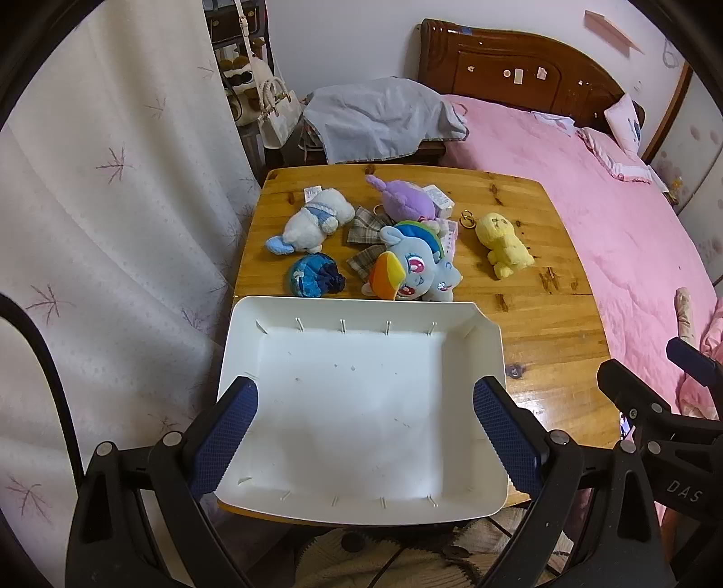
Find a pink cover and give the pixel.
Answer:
(624,217)

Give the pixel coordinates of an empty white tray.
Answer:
[280,317]

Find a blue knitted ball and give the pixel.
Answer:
[314,275]

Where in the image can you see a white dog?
[316,220]

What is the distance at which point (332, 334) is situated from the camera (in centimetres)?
29.1

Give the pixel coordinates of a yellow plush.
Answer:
(502,244)

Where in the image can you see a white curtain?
(113,226)
